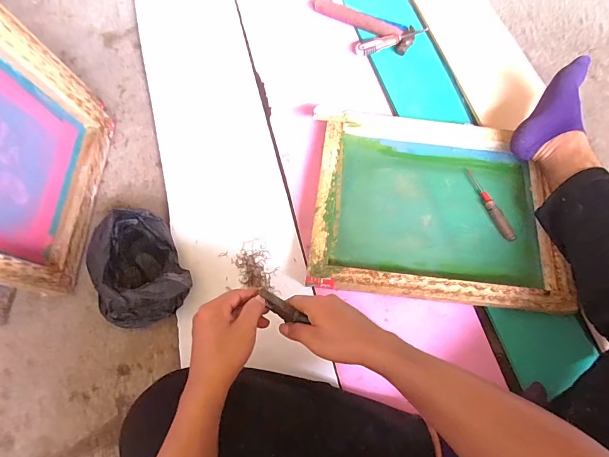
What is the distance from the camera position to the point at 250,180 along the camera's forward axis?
0.732 metres

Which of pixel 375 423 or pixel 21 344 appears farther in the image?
pixel 21 344

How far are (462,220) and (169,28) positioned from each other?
31.11 inches

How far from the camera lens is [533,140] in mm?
654

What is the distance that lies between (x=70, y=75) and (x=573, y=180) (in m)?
0.927

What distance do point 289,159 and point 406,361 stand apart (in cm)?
47.2

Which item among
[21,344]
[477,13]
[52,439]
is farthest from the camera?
[477,13]

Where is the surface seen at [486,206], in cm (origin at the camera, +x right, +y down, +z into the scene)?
(35.8, -4.2, 67.2)

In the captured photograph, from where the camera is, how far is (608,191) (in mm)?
531

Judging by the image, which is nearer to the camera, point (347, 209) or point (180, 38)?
point (347, 209)

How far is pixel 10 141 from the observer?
22.82 inches

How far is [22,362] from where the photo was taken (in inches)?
24.61

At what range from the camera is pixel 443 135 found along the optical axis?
0.716 m

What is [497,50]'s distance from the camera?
0.831 metres

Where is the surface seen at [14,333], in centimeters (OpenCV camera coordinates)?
(-49.8, 18.1, 63.9)

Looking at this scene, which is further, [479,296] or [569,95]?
[569,95]

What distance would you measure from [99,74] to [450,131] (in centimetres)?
77.7

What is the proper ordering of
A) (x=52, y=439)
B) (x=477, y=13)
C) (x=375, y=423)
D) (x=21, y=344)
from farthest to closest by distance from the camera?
(x=477, y=13) > (x=21, y=344) > (x=52, y=439) > (x=375, y=423)

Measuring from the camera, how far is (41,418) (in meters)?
0.591

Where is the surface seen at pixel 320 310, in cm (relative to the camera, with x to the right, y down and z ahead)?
(2.2, 10.4, 44.9)

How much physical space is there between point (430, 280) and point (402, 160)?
0.257 meters

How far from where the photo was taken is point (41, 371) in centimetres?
62.1

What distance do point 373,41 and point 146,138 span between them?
0.551 metres
